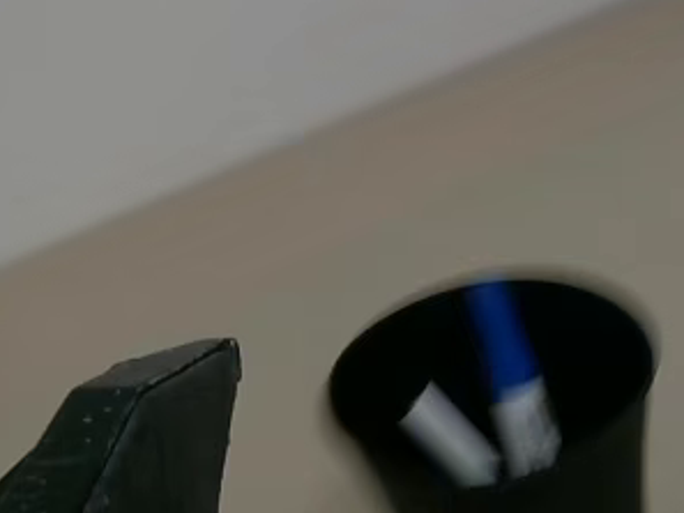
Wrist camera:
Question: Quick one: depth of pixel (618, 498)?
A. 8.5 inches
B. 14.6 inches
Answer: A

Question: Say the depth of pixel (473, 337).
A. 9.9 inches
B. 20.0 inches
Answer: A

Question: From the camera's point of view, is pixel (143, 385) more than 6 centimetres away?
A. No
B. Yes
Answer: B

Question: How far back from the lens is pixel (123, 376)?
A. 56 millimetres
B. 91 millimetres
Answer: B

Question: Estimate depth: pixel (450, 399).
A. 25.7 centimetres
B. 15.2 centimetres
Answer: A

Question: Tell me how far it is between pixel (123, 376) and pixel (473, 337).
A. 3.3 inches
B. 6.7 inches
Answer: B

